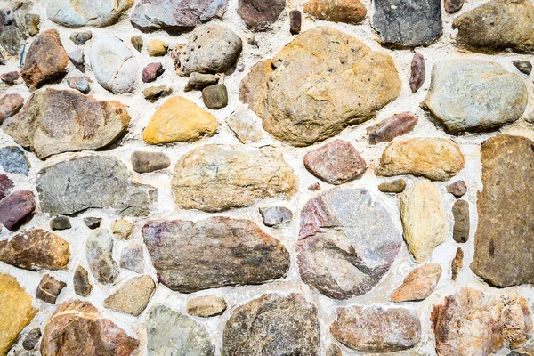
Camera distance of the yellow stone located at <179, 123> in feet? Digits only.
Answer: 4.7
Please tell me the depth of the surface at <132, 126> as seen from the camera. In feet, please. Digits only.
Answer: 4.9
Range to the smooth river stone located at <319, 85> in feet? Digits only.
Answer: 4.4
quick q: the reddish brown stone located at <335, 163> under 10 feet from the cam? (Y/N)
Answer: Y
